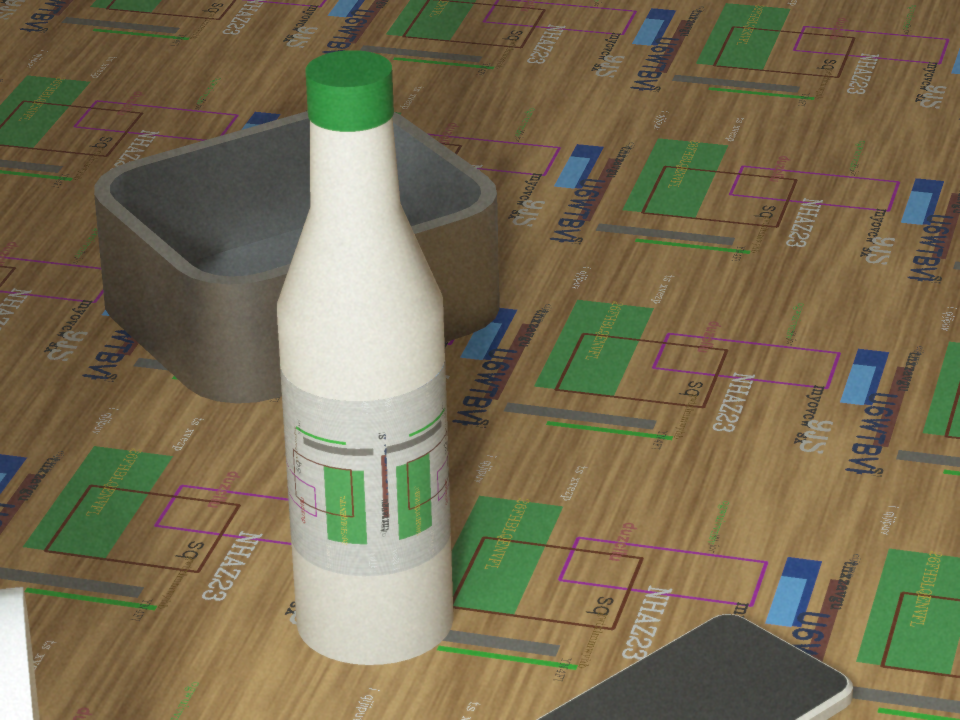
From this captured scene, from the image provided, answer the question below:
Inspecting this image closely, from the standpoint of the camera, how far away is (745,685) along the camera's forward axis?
1161mm

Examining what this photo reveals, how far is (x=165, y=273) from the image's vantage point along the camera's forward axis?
1353mm

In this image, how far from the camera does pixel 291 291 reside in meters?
1.133

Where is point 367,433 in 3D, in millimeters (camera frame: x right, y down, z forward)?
(-40, 26, 1140)

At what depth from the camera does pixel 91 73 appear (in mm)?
1647

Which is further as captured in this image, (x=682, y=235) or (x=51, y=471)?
(x=682, y=235)

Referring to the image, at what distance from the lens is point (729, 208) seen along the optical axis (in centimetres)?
150.1

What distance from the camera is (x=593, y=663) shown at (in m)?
1.189

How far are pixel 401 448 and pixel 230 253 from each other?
342 millimetres

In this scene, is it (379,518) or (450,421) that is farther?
(450,421)

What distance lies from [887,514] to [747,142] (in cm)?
33.6

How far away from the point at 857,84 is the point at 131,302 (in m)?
0.423

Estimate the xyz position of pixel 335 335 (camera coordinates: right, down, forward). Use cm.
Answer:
(-5.1, -0.9, 112.2)

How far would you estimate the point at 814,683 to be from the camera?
116.1cm

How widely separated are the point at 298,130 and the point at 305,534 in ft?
1.099

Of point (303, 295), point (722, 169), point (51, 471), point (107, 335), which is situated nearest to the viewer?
point (303, 295)

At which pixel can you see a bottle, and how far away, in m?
(363, 388), 1.131 m

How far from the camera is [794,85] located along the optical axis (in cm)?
161.5
